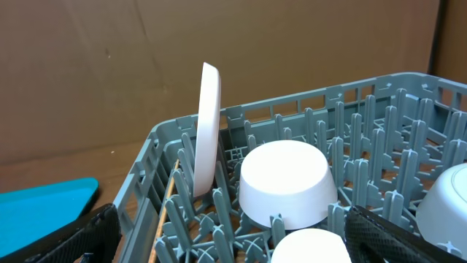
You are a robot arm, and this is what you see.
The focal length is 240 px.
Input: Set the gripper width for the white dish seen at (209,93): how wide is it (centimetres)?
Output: That'd be about 2.2 cm.
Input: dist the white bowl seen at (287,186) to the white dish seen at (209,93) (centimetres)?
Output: Close to 12.8 cm.
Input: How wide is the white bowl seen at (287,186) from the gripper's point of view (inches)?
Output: Looks like 4.0 in.
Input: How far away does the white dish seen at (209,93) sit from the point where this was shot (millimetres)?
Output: Roughly 259 mm from the viewpoint.
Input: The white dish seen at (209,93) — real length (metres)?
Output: Approximately 0.153 m.
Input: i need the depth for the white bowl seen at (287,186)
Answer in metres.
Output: Looks like 0.241 m.
